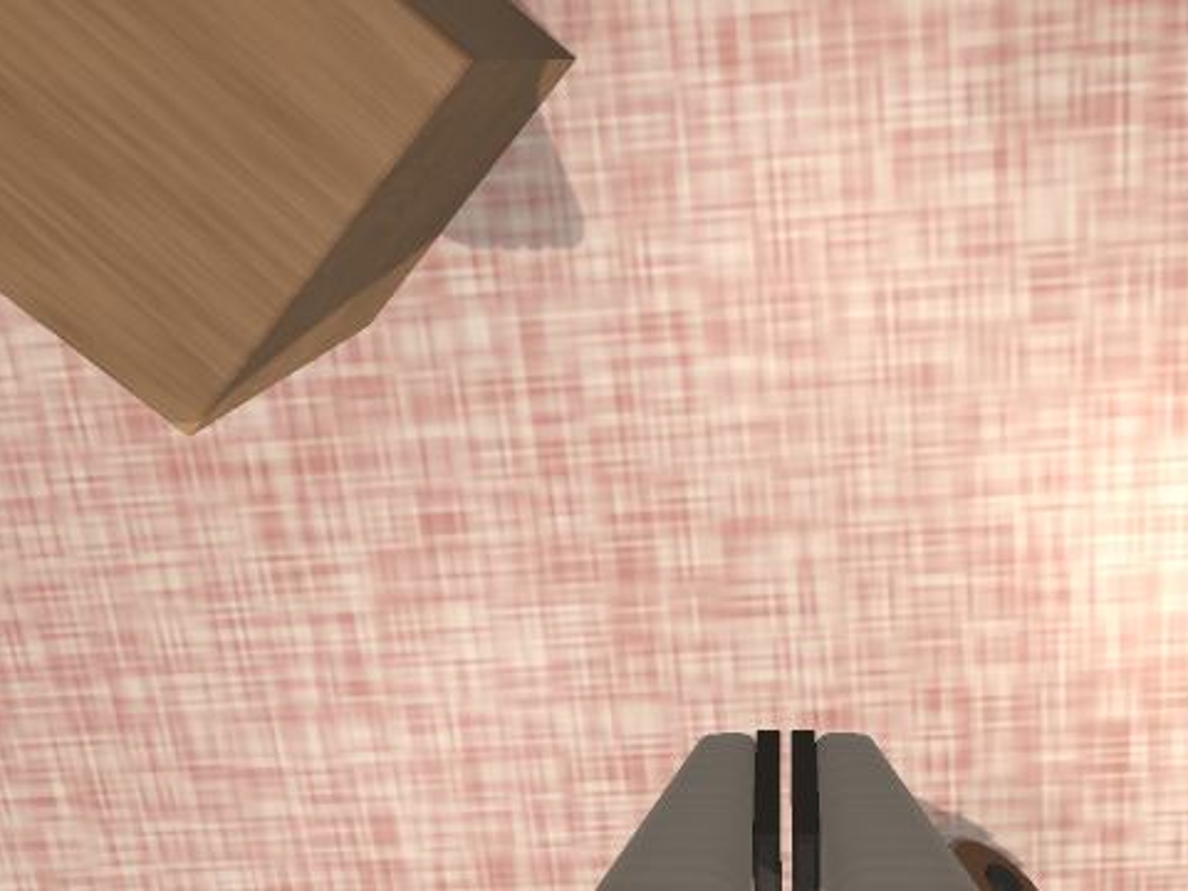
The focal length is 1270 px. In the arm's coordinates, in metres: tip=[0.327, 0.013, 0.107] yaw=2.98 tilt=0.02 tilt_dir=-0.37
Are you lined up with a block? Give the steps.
Block: at (226, 169)
Where the gripper would land: (794, 472)
Error right in the image ≈ -0.057 m
Error up in the image ≈ 0.051 m
Image right, in the arm's axes = (cos(yaw), sin(yaw)) = (cos(2.98), sin(2.98)) = (-0.987, 0.161)
Image up, in the arm's axes = (-sin(yaw), cos(yaw)) = (-0.161, -0.987)
Move = error right * image right + error up * image up = -0.057 * (-0.987, 0.161) + 0.051 * (-0.161, -0.987) = (0.048, -0.060) m
New position = tip + move = (0.327, 0.013) + (0.048, -0.060) = (0.375, -0.047) m
Length of the move = sqrt(0.048^2 + (-0.060)^2) = 0.077 m
Lined up (within 0.02 m)? 0.077 >= 0.02, so no
